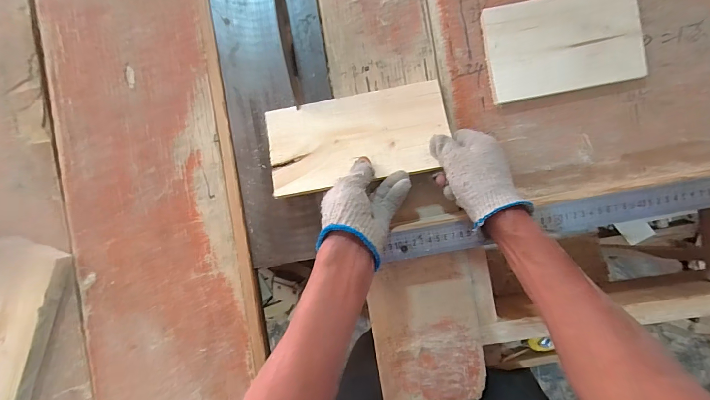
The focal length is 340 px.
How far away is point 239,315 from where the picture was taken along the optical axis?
0.483 metres

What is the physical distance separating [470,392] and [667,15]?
1.893 ft

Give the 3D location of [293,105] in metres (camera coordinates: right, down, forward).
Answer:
(-0.086, -0.132, 0.479)

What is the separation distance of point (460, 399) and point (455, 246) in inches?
8.82

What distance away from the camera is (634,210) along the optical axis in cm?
42.3

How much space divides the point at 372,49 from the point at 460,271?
333 mm

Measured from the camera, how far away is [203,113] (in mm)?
490

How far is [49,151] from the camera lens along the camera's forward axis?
1.645 ft

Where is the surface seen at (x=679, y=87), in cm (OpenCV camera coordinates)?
(42.7, -14.7, 45.1)

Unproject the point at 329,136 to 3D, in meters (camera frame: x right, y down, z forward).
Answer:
(-0.035, -0.086, 0.463)

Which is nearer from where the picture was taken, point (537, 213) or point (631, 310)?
point (537, 213)

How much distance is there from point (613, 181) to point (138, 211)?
26.18 inches

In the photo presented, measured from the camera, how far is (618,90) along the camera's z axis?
0.465 meters

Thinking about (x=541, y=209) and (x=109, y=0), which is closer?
(x=541, y=209)

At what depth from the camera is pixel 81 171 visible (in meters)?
0.500

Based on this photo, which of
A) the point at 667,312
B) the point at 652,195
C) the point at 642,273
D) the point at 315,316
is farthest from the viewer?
the point at 642,273

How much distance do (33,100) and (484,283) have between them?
0.712 m

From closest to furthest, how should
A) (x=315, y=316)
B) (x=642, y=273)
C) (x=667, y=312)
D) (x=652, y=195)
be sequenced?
1. (x=315, y=316)
2. (x=652, y=195)
3. (x=667, y=312)
4. (x=642, y=273)

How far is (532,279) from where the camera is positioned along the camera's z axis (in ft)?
1.157

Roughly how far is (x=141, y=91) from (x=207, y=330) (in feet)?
1.166

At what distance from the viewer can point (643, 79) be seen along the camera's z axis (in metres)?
0.457

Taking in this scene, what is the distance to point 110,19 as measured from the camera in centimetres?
49.1

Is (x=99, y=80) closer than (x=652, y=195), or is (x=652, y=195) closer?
(x=652, y=195)
